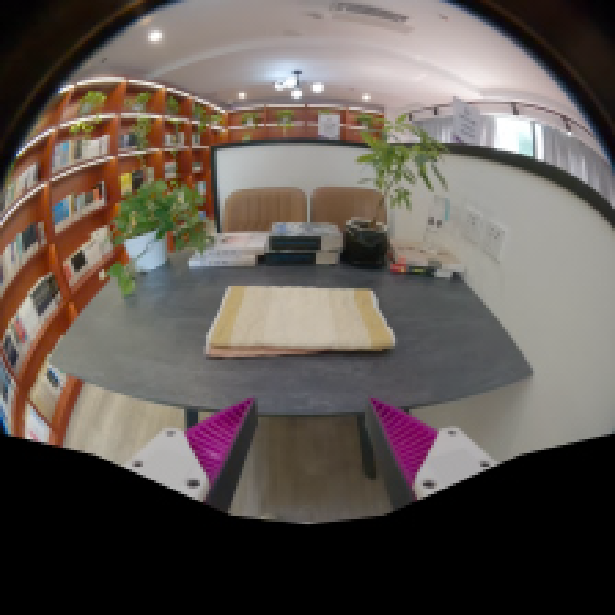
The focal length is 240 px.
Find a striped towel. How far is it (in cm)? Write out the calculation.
Location: (300, 319)
Edge pixels: (215, 321), (385, 321)
Size in pixels = 385 - 215 = 170 px
Real size ≈ 32.4 cm
Distance = focal length * real size / size in pixels = 240 * 32.4 / 170 = 45.7 cm
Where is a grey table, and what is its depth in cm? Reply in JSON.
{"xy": [166, 352], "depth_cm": 38.4}
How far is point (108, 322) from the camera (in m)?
0.44
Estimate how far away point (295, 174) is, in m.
1.48
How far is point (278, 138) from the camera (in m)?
1.34
